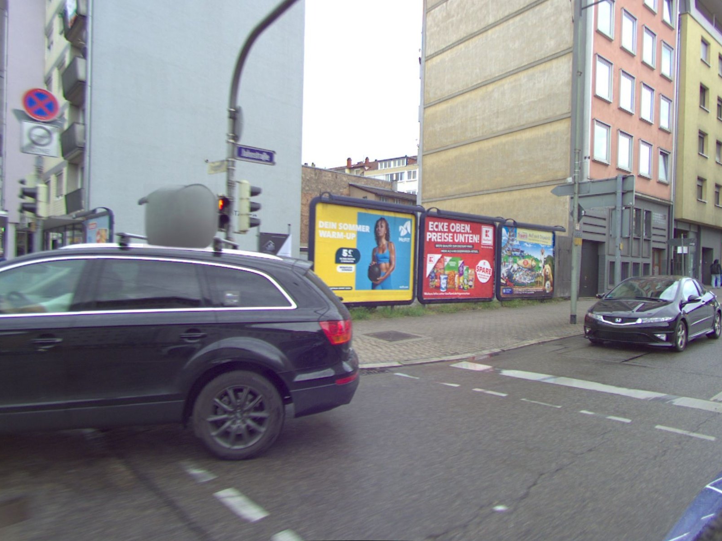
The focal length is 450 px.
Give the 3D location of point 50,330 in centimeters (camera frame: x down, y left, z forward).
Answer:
(43, 232, 336)

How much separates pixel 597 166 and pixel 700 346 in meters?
13.2

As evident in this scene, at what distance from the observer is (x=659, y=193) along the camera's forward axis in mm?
24127

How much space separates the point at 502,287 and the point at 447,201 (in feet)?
34.1

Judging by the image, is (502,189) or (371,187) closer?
(502,189)

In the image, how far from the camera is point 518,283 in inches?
662

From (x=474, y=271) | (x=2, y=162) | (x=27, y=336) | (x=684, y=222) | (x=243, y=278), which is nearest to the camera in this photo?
(x=27, y=336)

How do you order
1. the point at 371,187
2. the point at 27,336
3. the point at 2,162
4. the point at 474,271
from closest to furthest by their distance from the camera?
1. the point at 27,336
2. the point at 474,271
3. the point at 2,162
4. the point at 371,187

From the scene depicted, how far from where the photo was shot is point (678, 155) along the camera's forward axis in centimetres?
2525

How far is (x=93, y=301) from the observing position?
3.55 metres

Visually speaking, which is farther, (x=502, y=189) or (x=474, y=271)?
(x=502, y=189)

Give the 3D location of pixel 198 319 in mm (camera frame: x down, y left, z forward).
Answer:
(377, 1292, 3574)

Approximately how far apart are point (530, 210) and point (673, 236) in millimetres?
10624

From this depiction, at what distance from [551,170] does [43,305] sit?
2192 cm

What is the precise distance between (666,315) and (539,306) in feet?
25.1

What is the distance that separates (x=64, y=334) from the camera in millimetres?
3384

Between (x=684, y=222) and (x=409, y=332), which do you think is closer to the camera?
(x=409, y=332)

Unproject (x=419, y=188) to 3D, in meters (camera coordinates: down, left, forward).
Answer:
(-4.82, -3.62, 27.38)

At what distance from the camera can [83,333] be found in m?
3.40

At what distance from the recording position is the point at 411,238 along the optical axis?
13.6 m

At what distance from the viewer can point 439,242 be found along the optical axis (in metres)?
14.3

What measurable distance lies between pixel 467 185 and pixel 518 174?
3153 mm

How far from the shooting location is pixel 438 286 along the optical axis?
563 inches
